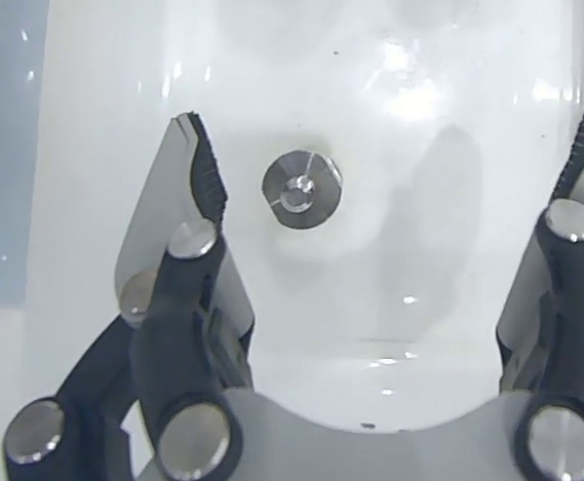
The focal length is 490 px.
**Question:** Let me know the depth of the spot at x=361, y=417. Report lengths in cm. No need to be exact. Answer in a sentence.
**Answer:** From the viewpoint of this photo, the spot at x=361, y=417 is 22 cm away.

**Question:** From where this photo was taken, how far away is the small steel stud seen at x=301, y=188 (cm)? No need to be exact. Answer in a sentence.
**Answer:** The depth at the small steel stud seen at x=301, y=188 is 18 cm.

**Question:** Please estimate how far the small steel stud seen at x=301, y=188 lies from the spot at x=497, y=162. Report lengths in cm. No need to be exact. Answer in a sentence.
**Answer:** The Euclidean distance from the small steel stud seen at x=301, y=188 to the spot at x=497, y=162 measures 8 cm.

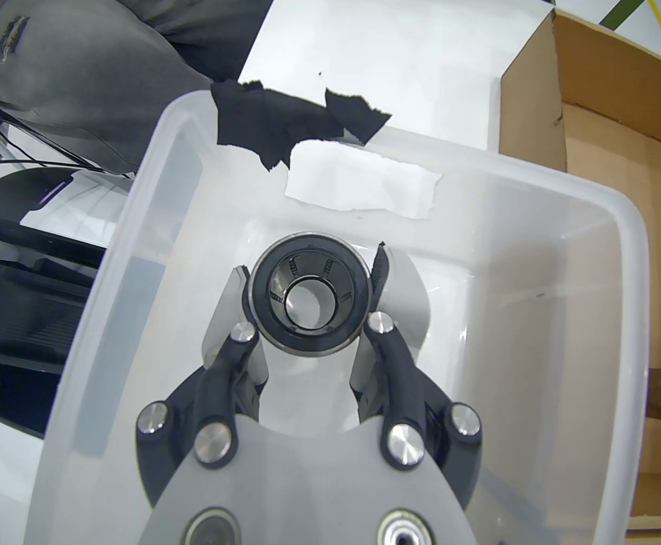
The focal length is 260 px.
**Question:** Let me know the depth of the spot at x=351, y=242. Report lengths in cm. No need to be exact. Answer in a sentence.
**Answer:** From the viewpoint of this photo, the spot at x=351, y=242 is 19 cm away.

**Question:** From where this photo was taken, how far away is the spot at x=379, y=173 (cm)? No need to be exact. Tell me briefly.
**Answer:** The depth at the spot at x=379, y=173 is 11 cm.

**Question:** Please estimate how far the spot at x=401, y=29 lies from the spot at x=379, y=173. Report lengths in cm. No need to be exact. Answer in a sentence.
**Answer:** The Euclidean distance from the spot at x=401, y=29 to the spot at x=379, y=173 measures 23 cm.

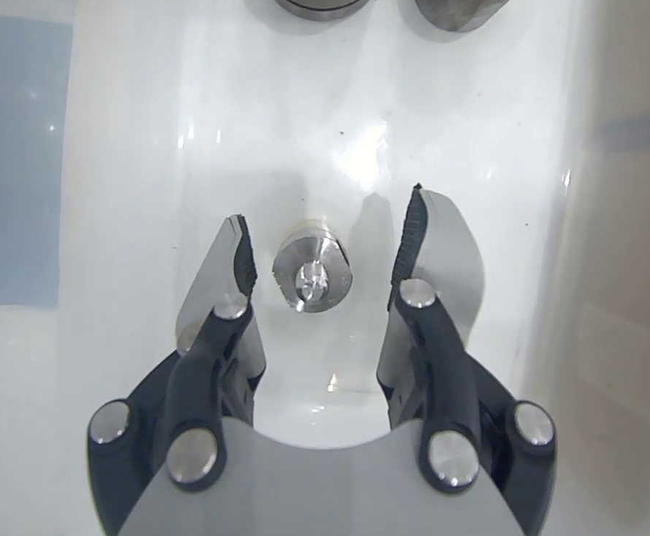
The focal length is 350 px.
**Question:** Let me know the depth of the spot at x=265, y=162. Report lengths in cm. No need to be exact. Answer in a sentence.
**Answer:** From the viewpoint of this photo, the spot at x=265, y=162 is 14 cm away.

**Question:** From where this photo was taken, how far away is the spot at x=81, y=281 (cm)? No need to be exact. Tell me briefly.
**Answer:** The depth at the spot at x=81, y=281 is 15 cm.

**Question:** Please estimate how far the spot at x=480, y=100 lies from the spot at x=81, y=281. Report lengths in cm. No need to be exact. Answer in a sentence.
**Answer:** The Euclidean distance from the spot at x=480, y=100 to the spot at x=81, y=281 measures 19 cm.

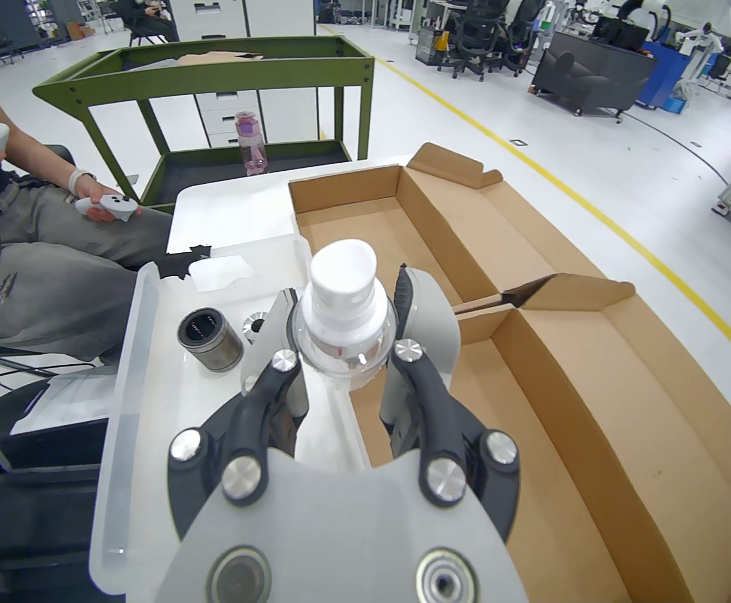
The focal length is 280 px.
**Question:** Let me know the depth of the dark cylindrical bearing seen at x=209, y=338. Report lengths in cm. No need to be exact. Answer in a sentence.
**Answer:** From the viewpoint of this photo, the dark cylindrical bearing seen at x=209, y=338 is 28 cm away.

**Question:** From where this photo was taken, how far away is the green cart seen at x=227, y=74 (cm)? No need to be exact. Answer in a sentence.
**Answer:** The depth at the green cart seen at x=227, y=74 is 54 cm.

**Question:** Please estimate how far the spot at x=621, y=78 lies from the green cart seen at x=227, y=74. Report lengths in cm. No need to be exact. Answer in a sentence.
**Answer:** The Euclidean distance from the spot at x=621, y=78 to the green cart seen at x=227, y=74 measures 377 cm.

